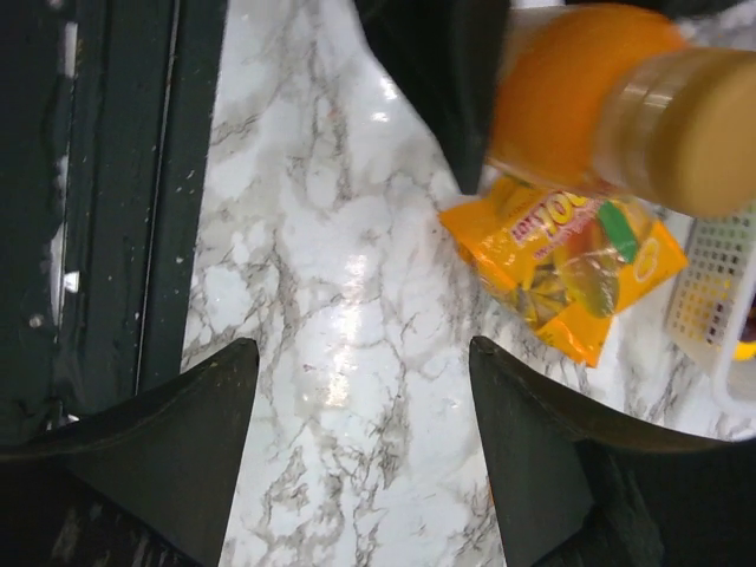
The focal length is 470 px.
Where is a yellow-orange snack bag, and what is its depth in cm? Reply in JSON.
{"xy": [568, 259], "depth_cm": 36.6}
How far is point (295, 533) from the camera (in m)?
0.459
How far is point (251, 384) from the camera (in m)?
0.147
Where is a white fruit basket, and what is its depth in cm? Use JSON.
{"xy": [712, 295], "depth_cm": 40.0}
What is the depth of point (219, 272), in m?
0.389
